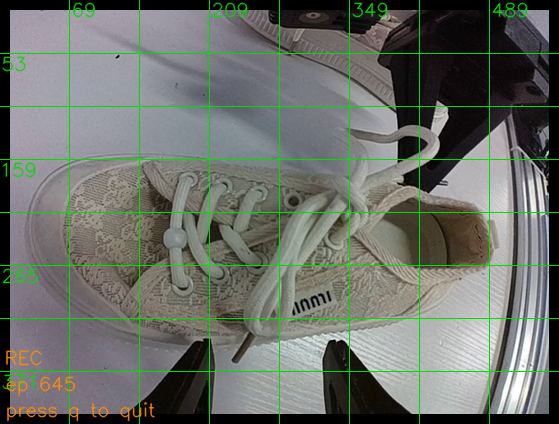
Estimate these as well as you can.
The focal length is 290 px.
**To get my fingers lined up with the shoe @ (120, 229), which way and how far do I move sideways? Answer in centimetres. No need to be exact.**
left by 7 cm

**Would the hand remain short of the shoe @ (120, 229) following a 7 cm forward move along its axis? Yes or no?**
no

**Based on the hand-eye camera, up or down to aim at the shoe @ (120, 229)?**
up

